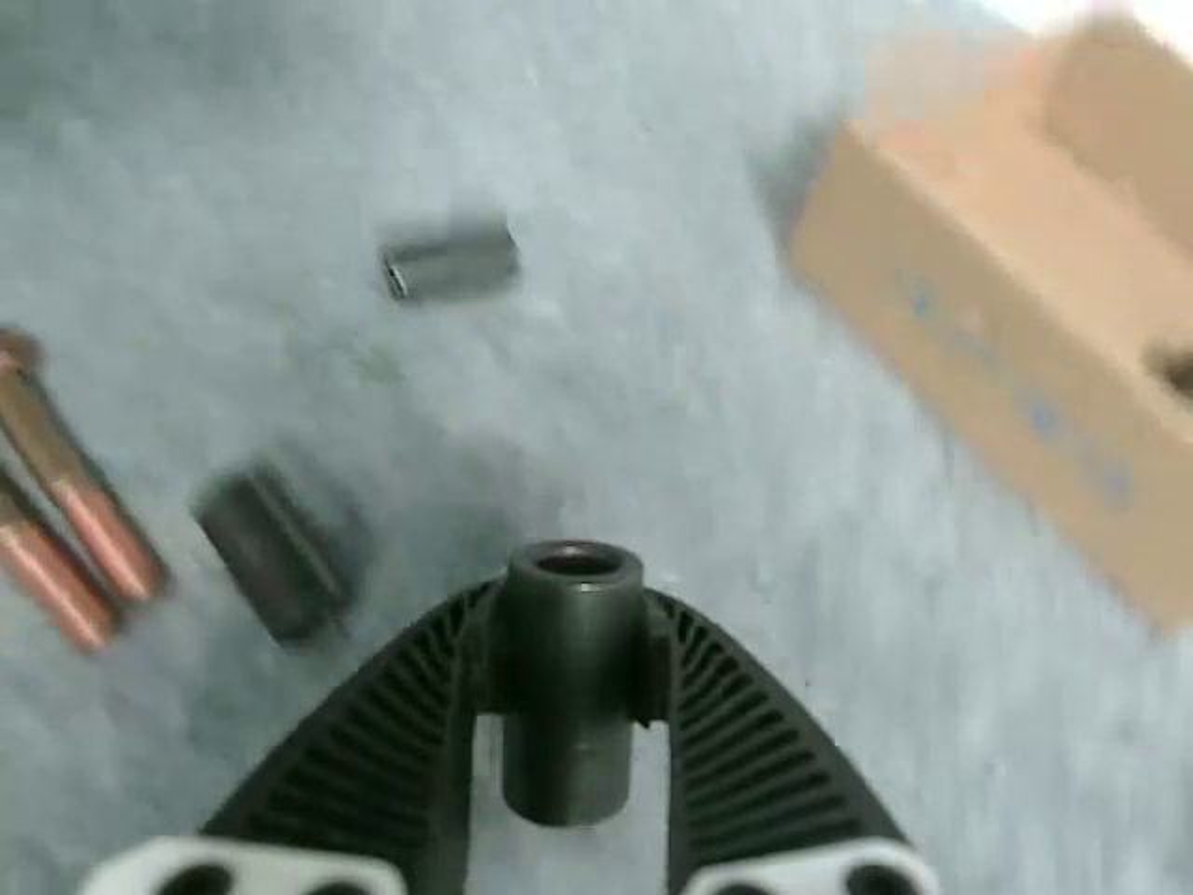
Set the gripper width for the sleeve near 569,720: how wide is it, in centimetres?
2.3 cm
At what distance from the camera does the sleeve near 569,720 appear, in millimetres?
110 mm
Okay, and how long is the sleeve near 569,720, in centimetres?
3.8 cm
